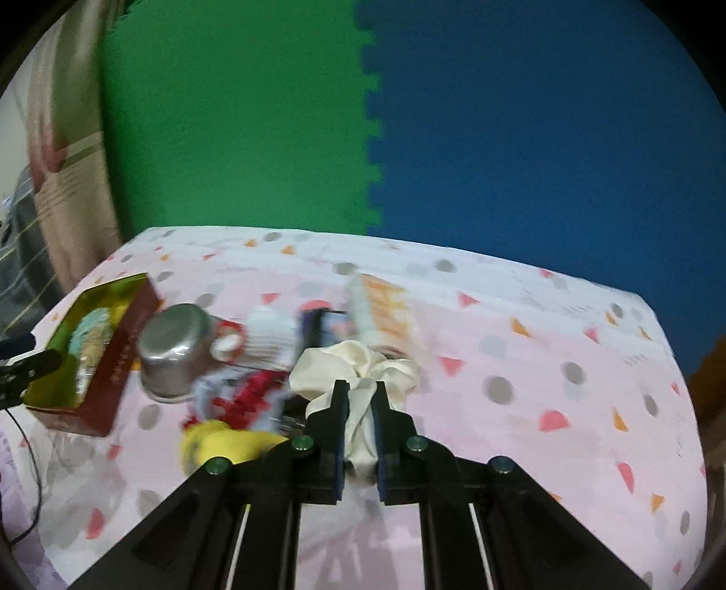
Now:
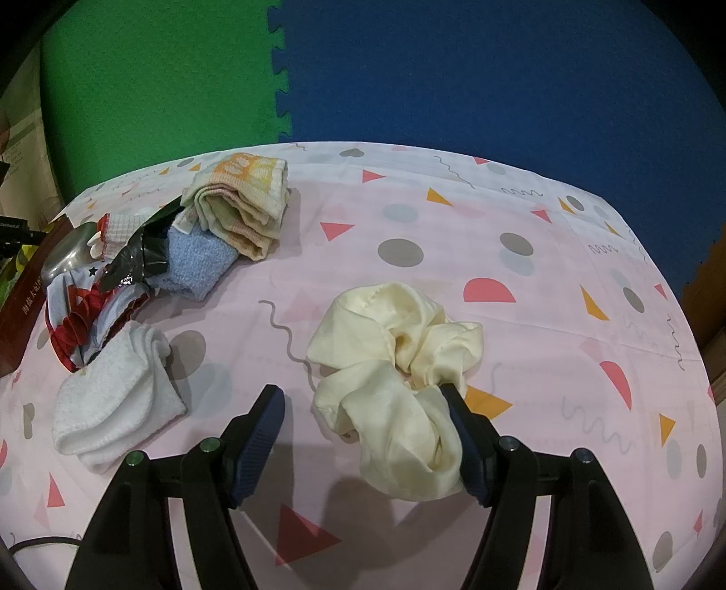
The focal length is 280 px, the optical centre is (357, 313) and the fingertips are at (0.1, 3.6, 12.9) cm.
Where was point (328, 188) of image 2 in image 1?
[435, 313]
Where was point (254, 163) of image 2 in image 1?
[388, 298]
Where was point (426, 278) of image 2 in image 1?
[516, 414]
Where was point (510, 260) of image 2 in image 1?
[568, 389]
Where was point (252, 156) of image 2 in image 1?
[379, 282]
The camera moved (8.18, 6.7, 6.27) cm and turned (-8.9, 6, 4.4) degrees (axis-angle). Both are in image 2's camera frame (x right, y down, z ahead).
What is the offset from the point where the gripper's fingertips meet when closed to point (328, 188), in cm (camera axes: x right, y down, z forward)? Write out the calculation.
Same point in image 1: (435, 313)
Lens distortion: too large to triangulate
Depth ≈ 25.1 cm
Right of the camera ≈ -2.9 cm
Down from the camera ≈ -12.1 cm
From the fingertips = (right, down, depth) − fingertips = (-2.9, -12.1, 25.1) − (0.1, 3.6, 12.9) = (-3.0, -15.7, 12.2) cm
Would closing now pinch that exact spot? no
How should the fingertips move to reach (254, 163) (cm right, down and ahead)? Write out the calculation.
Same point in image 1: (388, 298)
Lens distortion: too large to triangulate
Depth ≈ 18.8 cm
Right of the camera ≈ -8.2 cm
Down from the camera ≈ -11.9 cm
From the fingertips = (right, down, depth) − fingertips = (-8.2, -11.9, 18.8) − (0.1, 3.6, 12.9) = (-8.3, -15.5, 5.9) cm
Would closing now pinch that exact spot? no
